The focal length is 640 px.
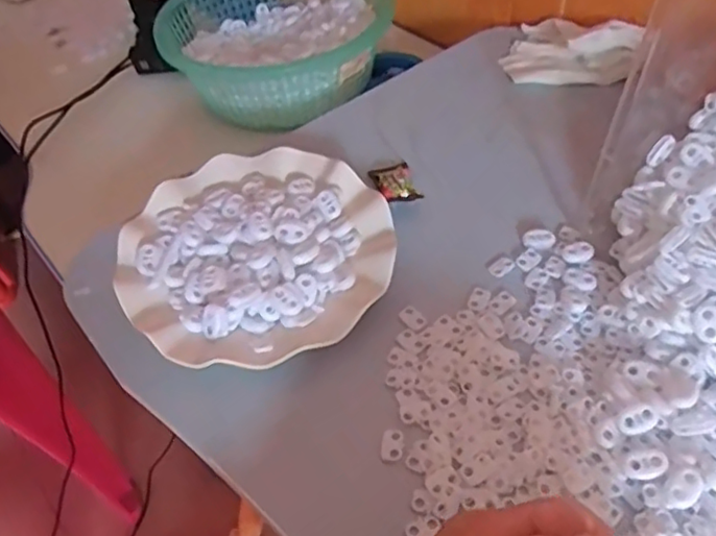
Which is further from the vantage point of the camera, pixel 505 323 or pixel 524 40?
pixel 524 40

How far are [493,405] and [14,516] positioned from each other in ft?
3.594

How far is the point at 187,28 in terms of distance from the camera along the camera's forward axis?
0.711 metres

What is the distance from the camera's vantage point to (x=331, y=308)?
41.0cm

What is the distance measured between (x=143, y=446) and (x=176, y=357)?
86.1 centimetres

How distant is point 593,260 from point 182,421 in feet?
0.945

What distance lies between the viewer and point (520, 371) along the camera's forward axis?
386 mm

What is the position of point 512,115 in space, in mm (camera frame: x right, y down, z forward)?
(132, -131, 548)

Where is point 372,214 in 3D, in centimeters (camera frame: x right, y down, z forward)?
(1.0, -3.8, 45.3)

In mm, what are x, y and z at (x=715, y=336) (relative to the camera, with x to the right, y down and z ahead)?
(205, 39, 367)

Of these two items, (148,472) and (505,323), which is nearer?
(505,323)

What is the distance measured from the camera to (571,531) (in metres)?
0.251

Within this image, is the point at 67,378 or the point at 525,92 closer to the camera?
the point at 525,92

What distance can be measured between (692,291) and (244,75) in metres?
0.430

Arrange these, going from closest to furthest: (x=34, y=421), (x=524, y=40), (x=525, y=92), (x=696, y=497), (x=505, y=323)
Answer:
(x=696, y=497), (x=505, y=323), (x=525, y=92), (x=524, y=40), (x=34, y=421)

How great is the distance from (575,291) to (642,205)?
0.072m

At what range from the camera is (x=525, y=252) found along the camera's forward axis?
44.8 centimetres

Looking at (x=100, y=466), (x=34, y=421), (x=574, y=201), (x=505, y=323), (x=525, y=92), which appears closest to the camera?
(x=505, y=323)

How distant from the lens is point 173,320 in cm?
40.2

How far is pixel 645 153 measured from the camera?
43.1 centimetres

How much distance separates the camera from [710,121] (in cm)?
42.2

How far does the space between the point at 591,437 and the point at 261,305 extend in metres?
0.208

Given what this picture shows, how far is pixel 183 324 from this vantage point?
1.311ft
